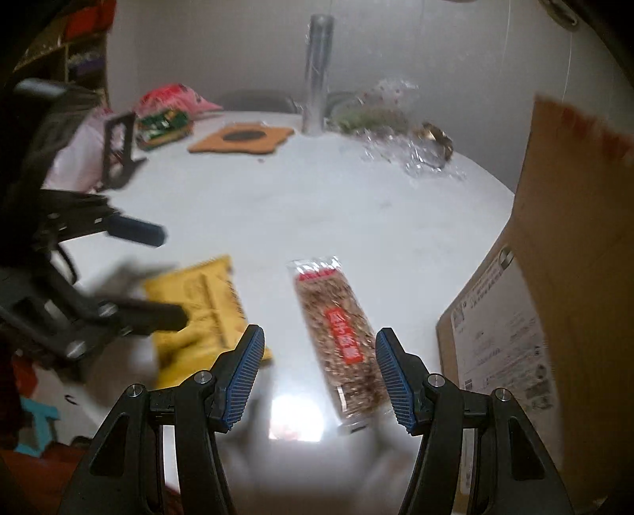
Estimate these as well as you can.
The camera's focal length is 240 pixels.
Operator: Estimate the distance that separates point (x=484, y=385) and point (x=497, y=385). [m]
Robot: About 0.011 m apart.
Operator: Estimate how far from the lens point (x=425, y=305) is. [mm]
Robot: I'd say 196 mm.
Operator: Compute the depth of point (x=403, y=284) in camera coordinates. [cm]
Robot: 21.0 cm or so.
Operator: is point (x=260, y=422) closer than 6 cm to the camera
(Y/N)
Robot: N
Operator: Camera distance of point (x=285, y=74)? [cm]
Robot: Maybe 84.2 cm.
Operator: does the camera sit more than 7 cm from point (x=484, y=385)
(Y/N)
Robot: Y
